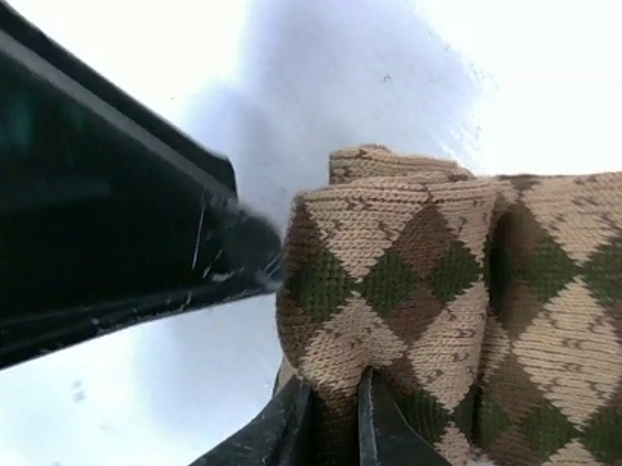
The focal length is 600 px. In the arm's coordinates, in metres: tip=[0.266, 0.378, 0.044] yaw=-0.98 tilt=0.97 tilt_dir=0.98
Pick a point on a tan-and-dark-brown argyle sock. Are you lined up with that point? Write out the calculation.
Tan-and-dark-brown argyle sock: at (616, 329)
Spot straight below the gripper: (398, 372)
Offset right in the picture ≈ 0.063 m
Offset up in the picture ≈ 0.015 m
Picture right, in the arm's axes = (cos(yaw), sin(yaw)) = (cos(-0.98), sin(-0.98)) = (0.557, -0.830)
Picture up, in the arm's axes = (-sin(yaw), cos(yaw)) = (0.830, 0.557)
Move = offset right × picture right + offset up × picture up = 0.063 × (0.557, -0.830) + 0.015 × (0.830, 0.557) = (0.048, -0.044) m
New position = tip + move = (0.266, 0.378) + (0.048, -0.044) = (0.314, 0.334) m
Distance to move = √(0.048² + (-0.044)²) = 0.065 m
Lined up (within 0.02 m)? 0.065 ≥ 0.02, so no
